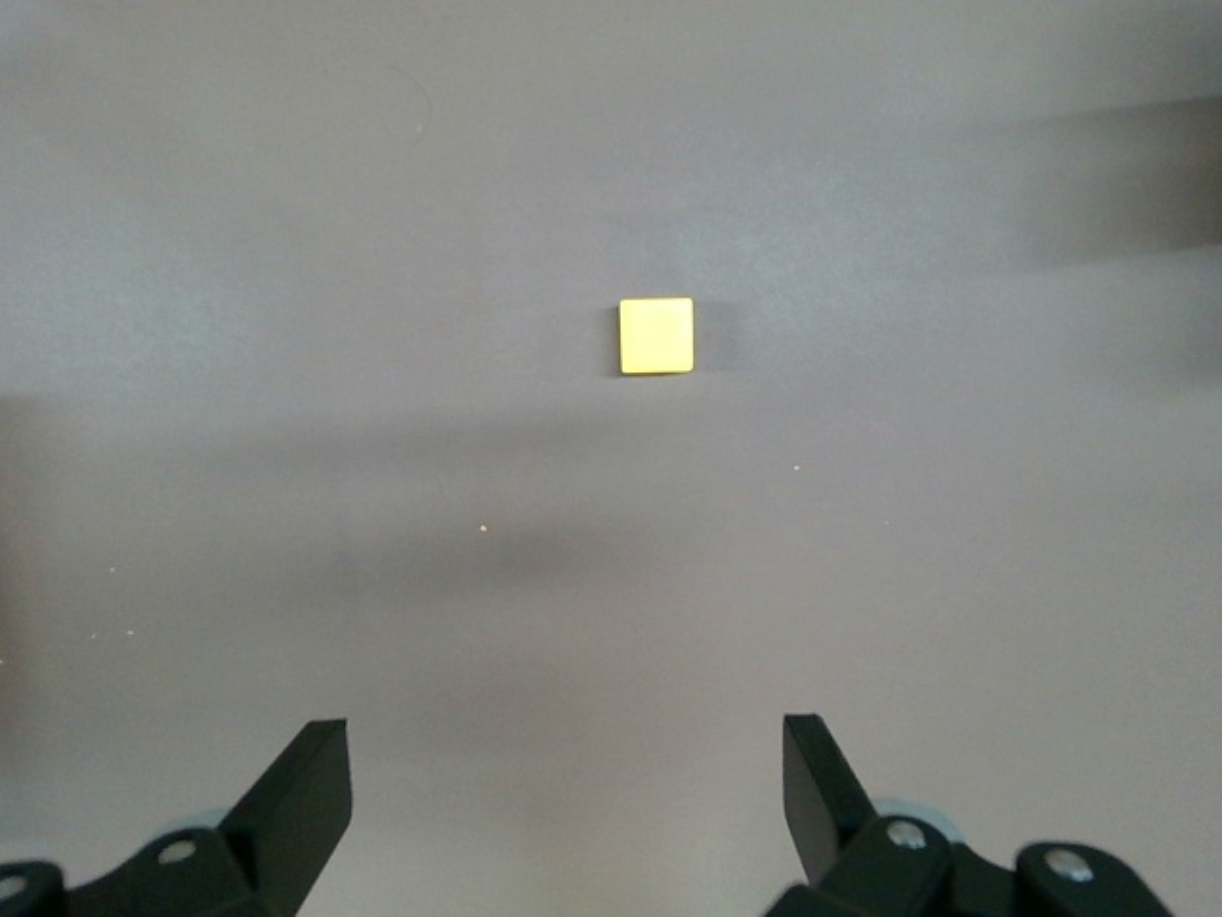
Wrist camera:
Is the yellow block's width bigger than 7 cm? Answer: Nope.
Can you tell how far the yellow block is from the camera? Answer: About 50.5 cm from the camera.
